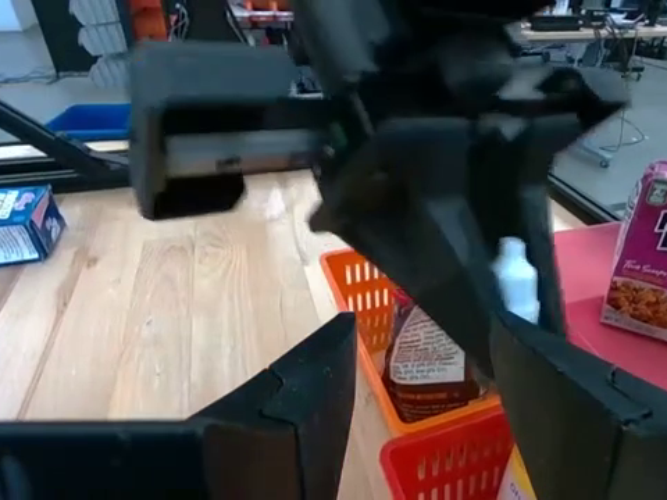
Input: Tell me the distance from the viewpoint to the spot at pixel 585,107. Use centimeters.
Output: approximately 15.8 centimeters
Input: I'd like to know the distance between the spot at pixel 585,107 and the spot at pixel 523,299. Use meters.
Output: approximately 0.081 meters
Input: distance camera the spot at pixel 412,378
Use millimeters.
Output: approximately 224 millimeters
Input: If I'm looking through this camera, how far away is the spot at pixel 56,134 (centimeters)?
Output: approximately 51.0 centimeters
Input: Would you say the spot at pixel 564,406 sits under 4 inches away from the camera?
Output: yes
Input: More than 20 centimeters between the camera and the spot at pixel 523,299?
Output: no
